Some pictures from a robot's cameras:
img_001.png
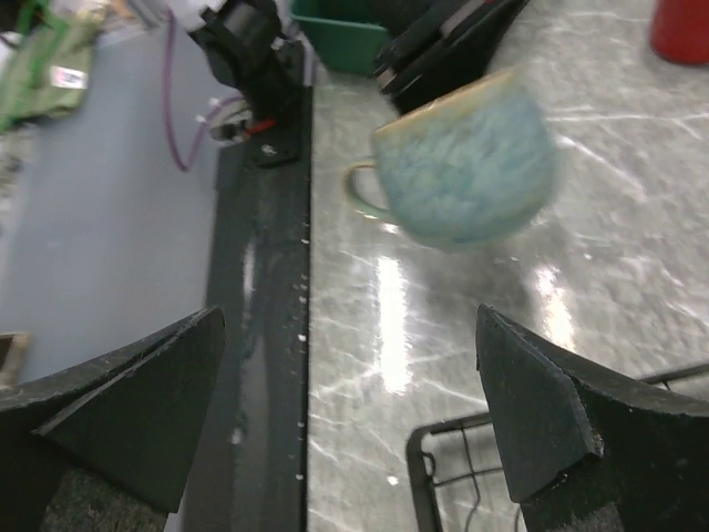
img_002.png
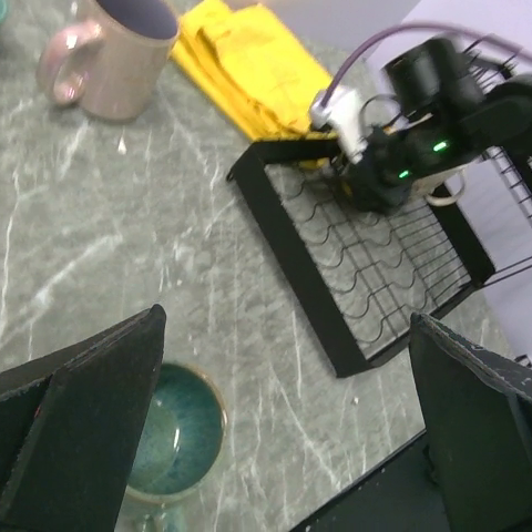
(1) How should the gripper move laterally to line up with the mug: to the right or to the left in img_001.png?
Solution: right
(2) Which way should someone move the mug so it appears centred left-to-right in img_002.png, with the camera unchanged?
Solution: right
